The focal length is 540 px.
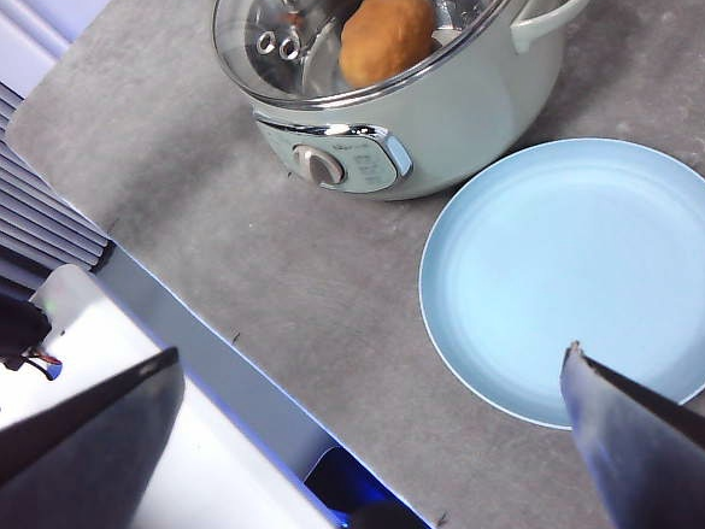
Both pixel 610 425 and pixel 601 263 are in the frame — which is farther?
pixel 601 263

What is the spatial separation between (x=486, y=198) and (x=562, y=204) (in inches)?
2.13

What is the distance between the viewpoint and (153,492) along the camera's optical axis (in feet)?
1.39

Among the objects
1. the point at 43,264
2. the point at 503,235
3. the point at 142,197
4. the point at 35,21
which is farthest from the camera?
the point at 43,264

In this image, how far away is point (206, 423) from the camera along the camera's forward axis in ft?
1.40

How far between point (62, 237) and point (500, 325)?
4.876ft

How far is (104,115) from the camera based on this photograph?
0.67 meters

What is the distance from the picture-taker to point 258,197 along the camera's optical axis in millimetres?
517

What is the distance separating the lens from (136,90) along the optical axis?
2.188 feet

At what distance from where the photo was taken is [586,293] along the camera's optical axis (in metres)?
0.36

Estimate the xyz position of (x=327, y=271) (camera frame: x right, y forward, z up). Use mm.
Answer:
(-21, 452, -6)

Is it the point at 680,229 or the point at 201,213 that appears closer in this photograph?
the point at 680,229

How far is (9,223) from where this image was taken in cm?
143.1

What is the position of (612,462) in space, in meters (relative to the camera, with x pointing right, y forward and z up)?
(0.052, 0.108, -0.040)

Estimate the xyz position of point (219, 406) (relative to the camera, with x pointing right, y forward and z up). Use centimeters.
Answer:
(-10.3, 42.9, -11.1)

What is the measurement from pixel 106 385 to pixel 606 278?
0.33 m

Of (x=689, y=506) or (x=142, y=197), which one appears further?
(x=142, y=197)

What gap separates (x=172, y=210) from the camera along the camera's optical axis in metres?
0.56

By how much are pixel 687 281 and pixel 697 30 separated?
0.686 feet

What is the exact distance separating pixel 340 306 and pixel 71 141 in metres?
0.45

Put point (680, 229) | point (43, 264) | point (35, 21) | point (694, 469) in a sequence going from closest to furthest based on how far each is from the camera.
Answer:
point (694, 469), point (680, 229), point (35, 21), point (43, 264)

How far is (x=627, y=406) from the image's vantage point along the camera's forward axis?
0.338 ft

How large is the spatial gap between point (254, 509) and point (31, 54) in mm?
1306
